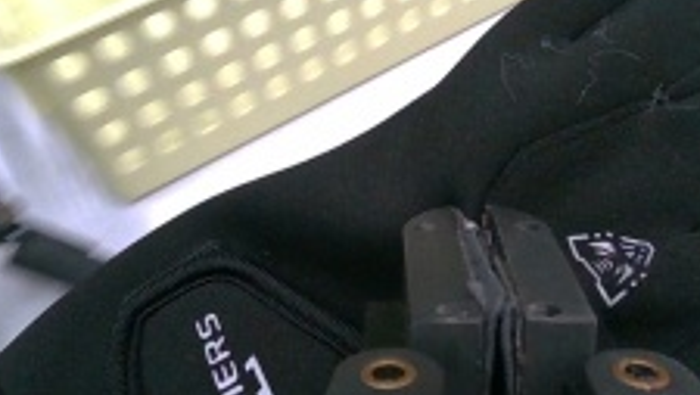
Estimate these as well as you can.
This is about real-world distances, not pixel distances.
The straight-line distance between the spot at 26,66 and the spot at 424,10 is 15 centimetres.
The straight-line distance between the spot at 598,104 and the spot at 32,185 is 23 centimetres.
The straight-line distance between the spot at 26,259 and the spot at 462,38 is 19 centimetres.
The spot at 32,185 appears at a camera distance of 28 centimetres.
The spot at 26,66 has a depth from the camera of 21 centimetres.
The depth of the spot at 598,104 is 14 centimetres.
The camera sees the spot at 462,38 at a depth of 29 centimetres.
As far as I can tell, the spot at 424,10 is 28 centimetres from the camera.
